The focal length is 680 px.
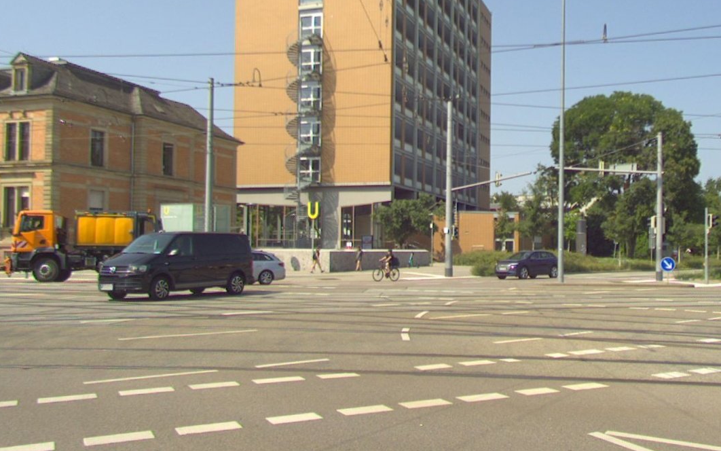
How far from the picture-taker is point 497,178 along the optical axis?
4006cm

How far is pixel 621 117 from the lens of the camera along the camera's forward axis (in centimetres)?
7447

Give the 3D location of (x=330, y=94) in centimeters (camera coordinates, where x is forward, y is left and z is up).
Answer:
(6941, 280, 1281)

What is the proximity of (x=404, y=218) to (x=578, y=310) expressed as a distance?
155 ft

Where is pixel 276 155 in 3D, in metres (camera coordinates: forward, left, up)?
(71.71, 8.45, 7.04)

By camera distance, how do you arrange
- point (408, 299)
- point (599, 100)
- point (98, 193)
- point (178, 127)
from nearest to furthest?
point (408, 299) < point (98, 193) < point (178, 127) < point (599, 100)

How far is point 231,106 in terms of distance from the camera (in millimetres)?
73972

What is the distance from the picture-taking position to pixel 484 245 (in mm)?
67233

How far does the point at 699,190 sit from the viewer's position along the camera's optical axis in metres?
71.4

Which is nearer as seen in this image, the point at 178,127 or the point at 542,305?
the point at 542,305

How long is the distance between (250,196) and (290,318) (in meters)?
58.8

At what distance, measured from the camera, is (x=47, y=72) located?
48.5 m

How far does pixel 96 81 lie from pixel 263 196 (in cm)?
2288

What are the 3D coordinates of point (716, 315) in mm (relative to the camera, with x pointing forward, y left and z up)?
(15388, -8548, -2102)

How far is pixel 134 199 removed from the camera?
5207 cm

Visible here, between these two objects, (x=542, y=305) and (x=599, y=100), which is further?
(x=599, y=100)

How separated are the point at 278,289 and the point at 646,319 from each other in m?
15.3

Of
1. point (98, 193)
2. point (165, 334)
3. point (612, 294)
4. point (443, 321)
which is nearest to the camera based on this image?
point (165, 334)

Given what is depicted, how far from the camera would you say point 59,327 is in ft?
45.2

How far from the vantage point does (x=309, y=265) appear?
44.9m

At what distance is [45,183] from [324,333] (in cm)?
3893

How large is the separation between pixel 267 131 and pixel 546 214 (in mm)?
34975
